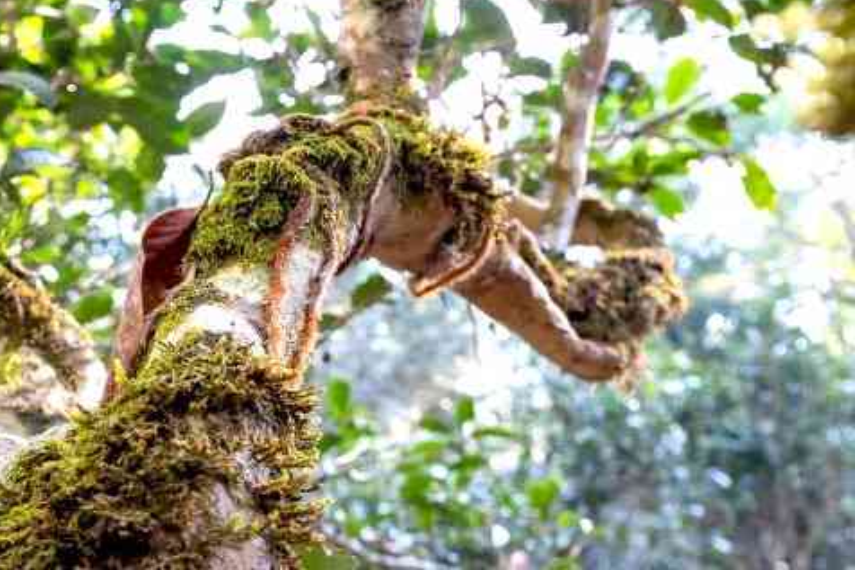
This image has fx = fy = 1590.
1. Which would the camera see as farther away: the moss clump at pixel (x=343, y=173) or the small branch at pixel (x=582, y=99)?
the small branch
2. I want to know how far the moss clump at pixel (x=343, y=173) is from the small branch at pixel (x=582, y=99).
1.6 feet
